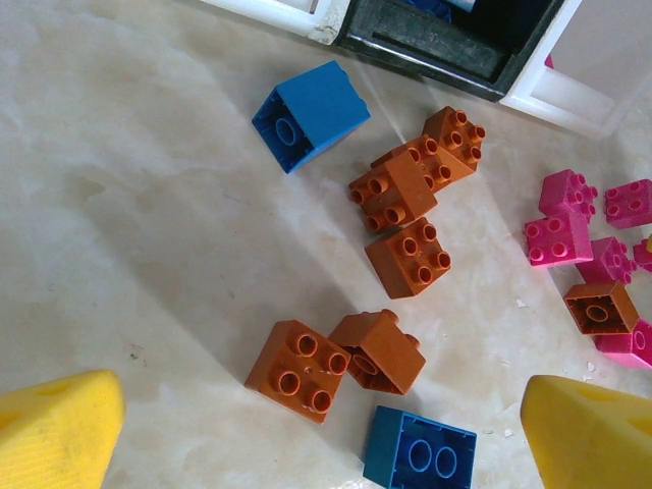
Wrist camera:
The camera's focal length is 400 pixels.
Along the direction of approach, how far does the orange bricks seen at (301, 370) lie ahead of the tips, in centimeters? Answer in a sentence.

The axial distance from the jaws to the orange bricks seen at (301, 370) is 5.4 cm.

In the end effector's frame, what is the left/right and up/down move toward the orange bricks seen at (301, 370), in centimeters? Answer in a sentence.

In the end effector's frame, pointing the fingers straight at the orange bricks seen at (301, 370) calls for a shift of 0.9 cm left and 4.3 cm down.

